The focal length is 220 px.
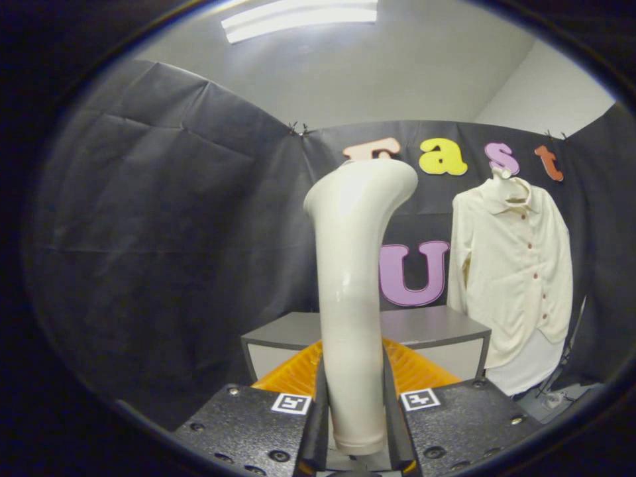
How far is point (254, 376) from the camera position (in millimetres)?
389

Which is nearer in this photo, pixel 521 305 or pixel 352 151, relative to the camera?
pixel 521 305

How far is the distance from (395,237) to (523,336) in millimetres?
667

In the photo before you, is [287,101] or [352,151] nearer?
[352,151]

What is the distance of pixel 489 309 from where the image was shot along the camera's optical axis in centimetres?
38.5

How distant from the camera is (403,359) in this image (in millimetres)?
95

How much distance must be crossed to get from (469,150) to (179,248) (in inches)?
50.72

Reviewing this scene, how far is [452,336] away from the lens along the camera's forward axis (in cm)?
30.0

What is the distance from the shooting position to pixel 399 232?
2.841ft

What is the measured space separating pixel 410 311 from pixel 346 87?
232.9 cm

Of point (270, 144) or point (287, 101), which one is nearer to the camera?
point (270, 144)

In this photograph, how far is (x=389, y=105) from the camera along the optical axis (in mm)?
1870

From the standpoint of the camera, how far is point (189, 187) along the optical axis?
1.646ft

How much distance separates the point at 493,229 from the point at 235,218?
0.760m

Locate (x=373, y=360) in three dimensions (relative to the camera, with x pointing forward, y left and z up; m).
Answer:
(0.096, -0.027, -0.075)

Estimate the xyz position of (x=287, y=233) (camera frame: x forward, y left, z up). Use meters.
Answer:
(0.802, 0.115, 0.022)

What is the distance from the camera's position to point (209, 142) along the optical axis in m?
0.549

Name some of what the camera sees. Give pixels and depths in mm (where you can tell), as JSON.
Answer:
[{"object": "low grey flat-topped cabinet", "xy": [430, 328], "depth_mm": 375}, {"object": "cream shirt", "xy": [513, 264], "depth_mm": 392}, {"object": "creased black cloth wall", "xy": [146, 218]}, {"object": "bright ceiling strip light", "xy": [297, 16]}]
